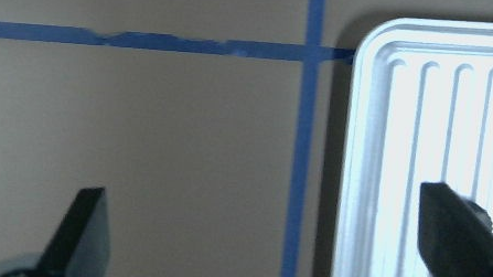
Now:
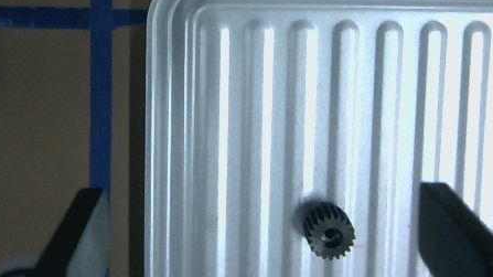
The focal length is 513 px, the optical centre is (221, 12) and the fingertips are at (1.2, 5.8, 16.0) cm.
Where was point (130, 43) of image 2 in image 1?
[332, 73]
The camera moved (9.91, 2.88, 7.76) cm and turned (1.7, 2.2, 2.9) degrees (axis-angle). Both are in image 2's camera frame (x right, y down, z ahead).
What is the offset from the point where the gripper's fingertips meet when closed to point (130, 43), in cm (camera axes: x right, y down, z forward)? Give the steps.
In image 1: (332, 73)
Lens distortion: small
Corrected for the turn = (332, 73) rotated by (-1.7, -2.2, -2.9) degrees = (315, 83)
Shift in x = 315 - 130 = 185 px
Pixels from centre = 315 - 221 = 94 px
Depth = (focal length * move right - pixels from centre * move ahead) / shift = (513 * 9.91 - 94 * 7.76) / 185 = (5083.83 - 729.44) / 185 = 4354.39 / 185 = 23.5 cm
Right of the camera = (x - centre x) * depth / focal length = (130 - 221) * 23.5 / 513 = -4.2 cm
Down from the camera = (y - centre y) * depth / focal length = (43 - 12) * 23.5 / 513 = 1.4 cm
Offset = (right, down, depth) - fingertips = (-4.2, 1.4, 23.5) - (1.2, 5.8, 16.0) = (-5.4, -4.4, 7.5) cm
Is that point where the fingertips would close? no
